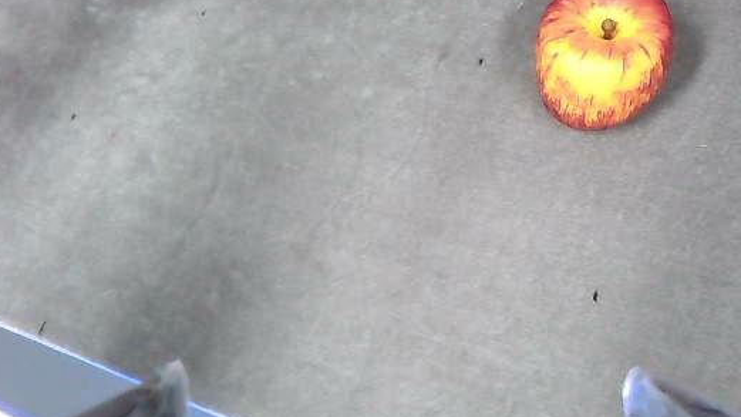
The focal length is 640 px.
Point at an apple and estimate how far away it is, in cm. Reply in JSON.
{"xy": [605, 47], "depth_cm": 30.9}
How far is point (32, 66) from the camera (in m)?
0.498
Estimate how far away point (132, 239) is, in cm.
42.2
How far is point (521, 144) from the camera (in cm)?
37.5
